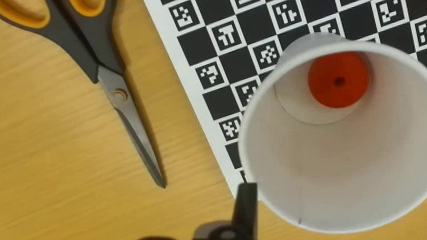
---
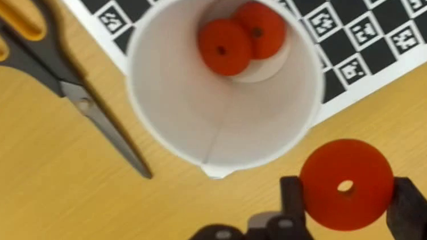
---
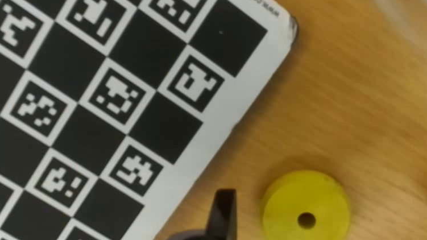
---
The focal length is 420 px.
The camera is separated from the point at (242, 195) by 171 millimetres.
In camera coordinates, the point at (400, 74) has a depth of 150 millimetres.
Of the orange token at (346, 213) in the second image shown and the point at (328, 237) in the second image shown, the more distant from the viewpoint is the point at (328, 237) in the second image shown.
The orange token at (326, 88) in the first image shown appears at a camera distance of 254 millimetres.
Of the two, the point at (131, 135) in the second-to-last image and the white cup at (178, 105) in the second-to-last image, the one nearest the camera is the white cup at (178, 105) in the second-to-last image.
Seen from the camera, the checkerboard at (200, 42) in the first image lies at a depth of 271 millimetres.
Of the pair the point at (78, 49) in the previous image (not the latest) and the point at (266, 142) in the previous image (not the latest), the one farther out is the point at (78, 49) in the previous image (not the latest).
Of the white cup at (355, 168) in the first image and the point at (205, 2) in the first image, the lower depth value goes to the white cup at (355, 168) in the first image.
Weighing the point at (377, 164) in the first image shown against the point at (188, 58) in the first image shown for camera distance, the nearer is the point at (377, 164) in the first image shown.
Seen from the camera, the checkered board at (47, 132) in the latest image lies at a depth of 160 millimetres.
